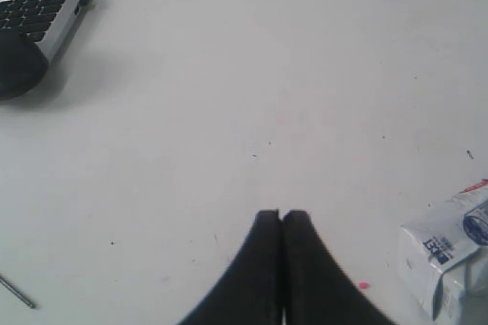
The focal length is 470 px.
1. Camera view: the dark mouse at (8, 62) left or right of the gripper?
left
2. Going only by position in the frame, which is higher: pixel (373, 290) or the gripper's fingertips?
the gripper's fingertips
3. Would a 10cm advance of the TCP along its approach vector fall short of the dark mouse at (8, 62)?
yes
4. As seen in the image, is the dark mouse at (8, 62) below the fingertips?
no
